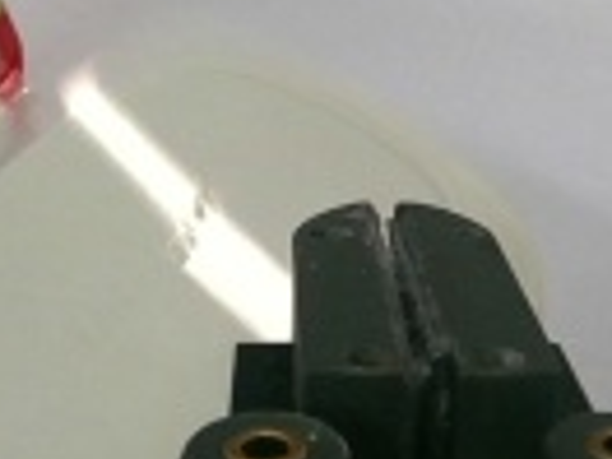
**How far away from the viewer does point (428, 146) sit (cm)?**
Looks like 29.5 centimeters.

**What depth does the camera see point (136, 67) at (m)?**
Looks like 0.348 meters.

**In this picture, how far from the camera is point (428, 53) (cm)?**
About 31.9 centimeters.

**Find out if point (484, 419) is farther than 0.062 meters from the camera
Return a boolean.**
true

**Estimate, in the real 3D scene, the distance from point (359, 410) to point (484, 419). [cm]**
The distance is about 1.0 centimeters.

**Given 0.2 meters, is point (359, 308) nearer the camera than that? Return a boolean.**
true

